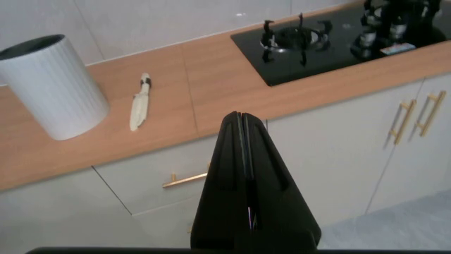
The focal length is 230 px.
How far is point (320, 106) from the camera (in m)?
0.470
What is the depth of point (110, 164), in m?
0.462
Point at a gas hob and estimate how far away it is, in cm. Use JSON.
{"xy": [338, 39], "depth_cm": 66.5}
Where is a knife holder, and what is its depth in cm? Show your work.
Position in the image: (57, 89)
Edges: (24, 42), (81, 133)
Apparent span = sqrt((81 - 24)^2 + (133 - 42)^2) = 107 px
Real span ≈ 22.6 cm
Depth = focal length * real span / apparent span = 230 * 22.6 / 107 = 48.6 cm
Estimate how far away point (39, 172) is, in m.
0.434
